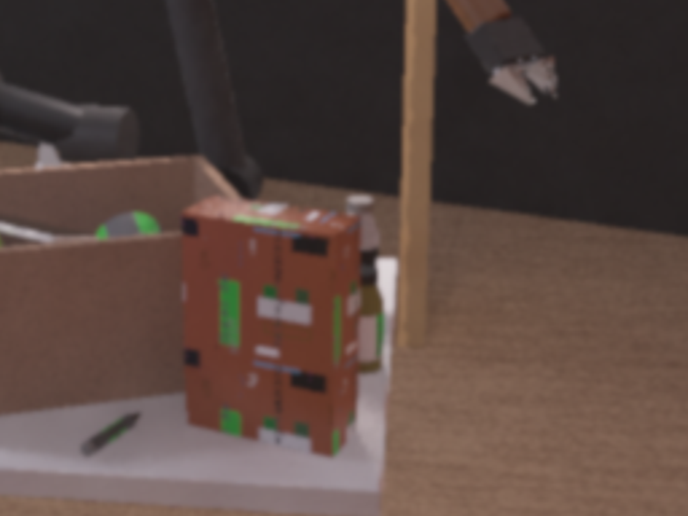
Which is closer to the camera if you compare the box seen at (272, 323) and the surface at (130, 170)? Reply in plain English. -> Between the surface at (130, 170) and the box seen at (272, 323), the nearer to the camera turns out to be the box seen at (272, 323).
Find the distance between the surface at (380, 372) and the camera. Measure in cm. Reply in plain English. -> Seen from the camera, the surface at (380, 372) lies at a depth of 132.8 cm.
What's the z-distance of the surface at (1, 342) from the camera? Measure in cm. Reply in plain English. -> The surface at (1, 342) appears at a camera distance of 118.6 cm.
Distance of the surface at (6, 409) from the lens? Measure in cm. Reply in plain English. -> From where the picture was taken, the surface at (6, 409) is about 121.0 cm away.
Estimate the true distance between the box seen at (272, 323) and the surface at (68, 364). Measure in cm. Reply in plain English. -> The real-world distance between the box seen at (272, 323) and the surface at (68, 364) is approximately 23.0 cm.
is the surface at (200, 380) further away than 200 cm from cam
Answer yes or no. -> No.
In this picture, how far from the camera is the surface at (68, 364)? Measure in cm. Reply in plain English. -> The surface at (68, 364) lies at roughly 121.6 cm from the camera.
